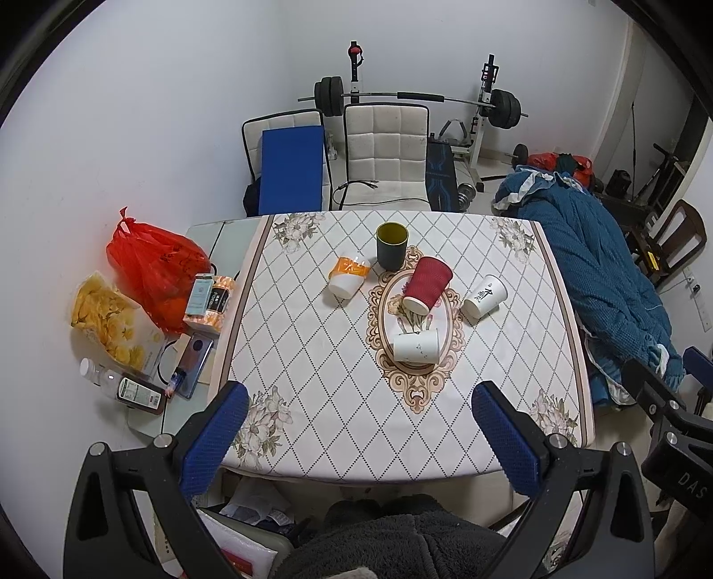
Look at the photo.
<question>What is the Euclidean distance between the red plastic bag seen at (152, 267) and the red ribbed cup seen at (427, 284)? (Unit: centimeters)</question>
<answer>62.8 cm</answer>
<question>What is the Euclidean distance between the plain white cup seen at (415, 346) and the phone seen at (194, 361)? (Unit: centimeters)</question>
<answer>49.8 cm</answer>
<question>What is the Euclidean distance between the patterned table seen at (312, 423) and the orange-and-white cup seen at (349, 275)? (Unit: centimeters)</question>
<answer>31.3 cm</answer>
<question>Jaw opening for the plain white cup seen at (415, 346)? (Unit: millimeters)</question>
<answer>92 mm</answer>
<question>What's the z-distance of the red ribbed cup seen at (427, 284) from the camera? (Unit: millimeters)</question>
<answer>553 mm</answer>
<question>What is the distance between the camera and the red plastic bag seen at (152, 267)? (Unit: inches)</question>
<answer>19.9 in</answer>
